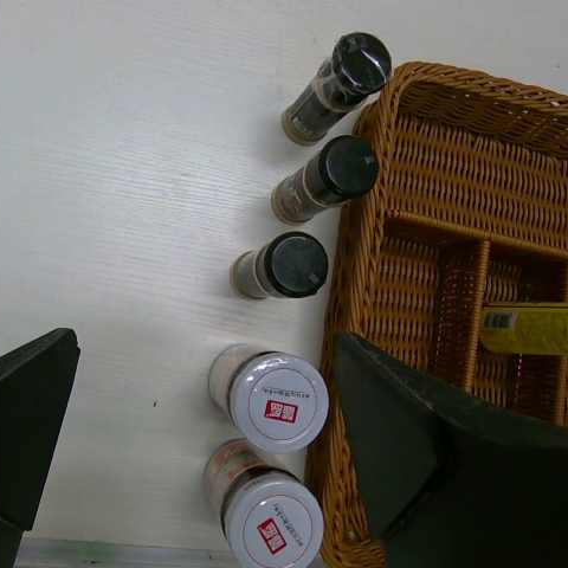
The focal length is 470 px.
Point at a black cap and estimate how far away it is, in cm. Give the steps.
Location: (295, 263)
Edges: (295, 232), (295, 297)
Size in pixels = 297 - 232 = 65 px
Physical size ~ 3.9 cm
Depth = focal length * physical size / size in pixels = 470 * 3.9 / 65 = 28.2 cm
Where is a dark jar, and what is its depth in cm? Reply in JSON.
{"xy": [355, 71], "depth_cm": 29.1}
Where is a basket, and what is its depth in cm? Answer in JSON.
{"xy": [484, 210], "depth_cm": 42.2}
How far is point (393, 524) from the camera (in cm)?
9.8
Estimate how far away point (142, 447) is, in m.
0.36
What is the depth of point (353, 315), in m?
0.34
